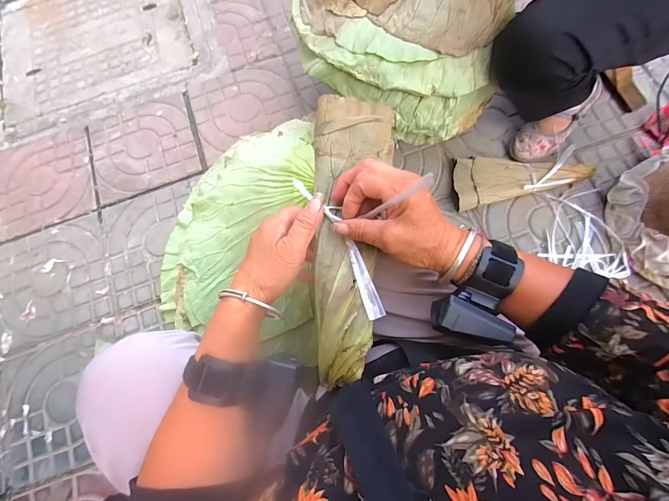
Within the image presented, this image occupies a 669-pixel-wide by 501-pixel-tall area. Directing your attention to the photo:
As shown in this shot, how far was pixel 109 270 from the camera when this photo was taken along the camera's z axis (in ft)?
2.62

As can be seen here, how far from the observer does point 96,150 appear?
0.89 metres

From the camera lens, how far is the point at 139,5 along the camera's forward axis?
3.348ft

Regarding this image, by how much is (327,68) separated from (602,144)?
2.248ft

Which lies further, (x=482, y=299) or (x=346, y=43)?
(x=346, y=43)

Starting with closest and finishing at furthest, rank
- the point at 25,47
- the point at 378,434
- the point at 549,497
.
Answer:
the point at 549,497
the point at 378,434
the point at 25,47

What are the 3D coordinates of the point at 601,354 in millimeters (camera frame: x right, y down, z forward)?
(212, 83, 251)

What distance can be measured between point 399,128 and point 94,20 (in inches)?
44.61

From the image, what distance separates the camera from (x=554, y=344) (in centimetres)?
27.6

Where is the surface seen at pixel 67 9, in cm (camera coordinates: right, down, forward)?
(-87.8, -79.3, 103.9)

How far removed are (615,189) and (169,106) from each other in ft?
3.77

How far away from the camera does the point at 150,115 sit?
2.981ft

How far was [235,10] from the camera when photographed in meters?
0.98

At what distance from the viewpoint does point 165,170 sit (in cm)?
86.4

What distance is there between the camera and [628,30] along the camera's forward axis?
436 millimetres

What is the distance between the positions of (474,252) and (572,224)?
2.008 ft

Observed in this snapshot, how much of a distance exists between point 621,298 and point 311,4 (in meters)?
0.69

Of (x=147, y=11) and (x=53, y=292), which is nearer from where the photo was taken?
(x=53, y=292)

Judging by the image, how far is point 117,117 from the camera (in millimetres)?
914

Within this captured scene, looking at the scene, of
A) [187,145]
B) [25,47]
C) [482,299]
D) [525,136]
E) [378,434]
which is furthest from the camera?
[25,47]

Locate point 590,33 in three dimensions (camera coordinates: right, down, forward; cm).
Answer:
(38.5, -32.7, 47.6)

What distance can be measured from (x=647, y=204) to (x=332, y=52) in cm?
70.7

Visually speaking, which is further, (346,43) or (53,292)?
(53,292)
